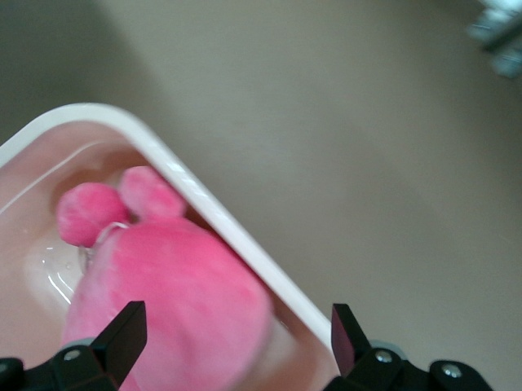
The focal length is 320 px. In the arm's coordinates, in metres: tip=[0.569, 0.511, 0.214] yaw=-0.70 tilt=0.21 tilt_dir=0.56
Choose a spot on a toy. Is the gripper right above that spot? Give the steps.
Toy: at (209, 307)
Spot straight below the gripper: (241, 284)
Gap right in the picture ≈ -0.023 m
Gap up in the picture ≈ -0.016 m
Picture right, in the arm's axes = (cos(yaw), sin(yaw)) = (cos(-0.70), sin(-0.70)) = (0.765, -0.644)
Picture up, in the arm's axes = (-sin(yaw), cos(yaw)) = (0.644, 0.765)
Move = gap right × picture right + gap up × picture up = -0.023 × (0.765, -0.644) + (-0.016) × (0.644, 0.765) = (-0.028, 0.003) m
Target = tip + move = (0.569, 0.511) + (-0.028, 0.003) = (0.541, 0.514) m
Distance to move = √((-0.028)² + 0.003²) = 0.028 m
Lined up (within 0.02 m)? 0.028 ≥ 0.02, so no
